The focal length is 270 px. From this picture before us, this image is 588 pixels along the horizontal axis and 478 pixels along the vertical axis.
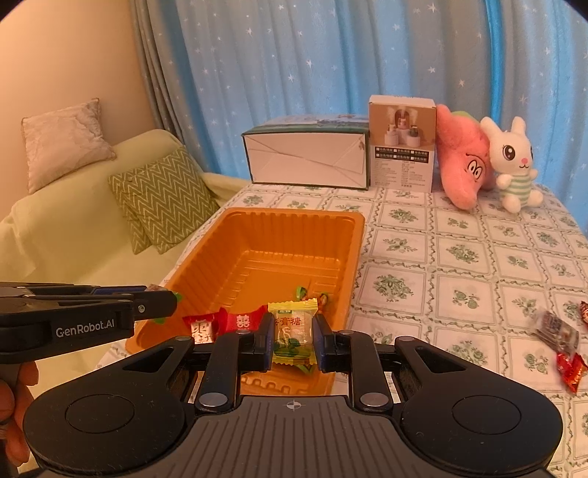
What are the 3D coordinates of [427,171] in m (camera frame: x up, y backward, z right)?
(0.166, -0.490, 0.270)

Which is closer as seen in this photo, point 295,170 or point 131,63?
point 295,170

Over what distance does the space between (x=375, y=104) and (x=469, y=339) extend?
0.43m

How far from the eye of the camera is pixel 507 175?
15.55 inches

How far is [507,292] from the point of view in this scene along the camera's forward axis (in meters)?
0.29

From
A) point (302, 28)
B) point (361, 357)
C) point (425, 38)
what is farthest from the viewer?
point (302, 28)

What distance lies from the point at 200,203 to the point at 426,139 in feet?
3.27

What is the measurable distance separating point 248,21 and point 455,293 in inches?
42.26

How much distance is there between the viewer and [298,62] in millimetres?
746

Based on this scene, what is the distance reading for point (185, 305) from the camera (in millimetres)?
320

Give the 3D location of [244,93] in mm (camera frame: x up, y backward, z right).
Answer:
(664, -988, -201)

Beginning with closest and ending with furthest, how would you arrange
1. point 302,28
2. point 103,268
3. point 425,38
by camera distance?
point 425,38 < point 302,28 < point 103,268

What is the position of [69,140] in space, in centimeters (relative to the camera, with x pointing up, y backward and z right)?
(50.2, -83.0, -98.8)

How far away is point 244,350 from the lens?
0.09 metres

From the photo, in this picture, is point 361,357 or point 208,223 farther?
point 208,223

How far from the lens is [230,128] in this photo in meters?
1.15

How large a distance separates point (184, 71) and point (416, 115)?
1.17 meters

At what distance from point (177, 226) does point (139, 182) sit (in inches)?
10.29

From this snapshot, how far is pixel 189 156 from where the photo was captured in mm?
1194

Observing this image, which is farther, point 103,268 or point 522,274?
point 103,268

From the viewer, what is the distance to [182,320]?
307mm

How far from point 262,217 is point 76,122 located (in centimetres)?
119.6

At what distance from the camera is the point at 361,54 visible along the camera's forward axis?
2.195 feet
